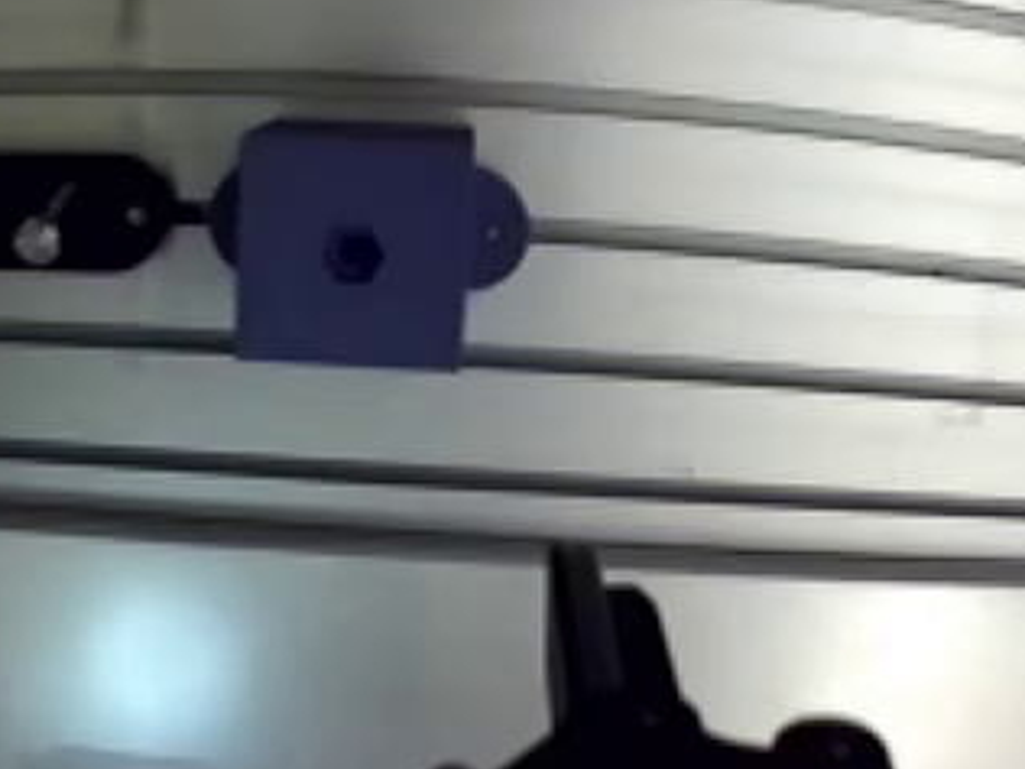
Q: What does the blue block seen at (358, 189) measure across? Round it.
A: Somewhere near 8 centimeters.
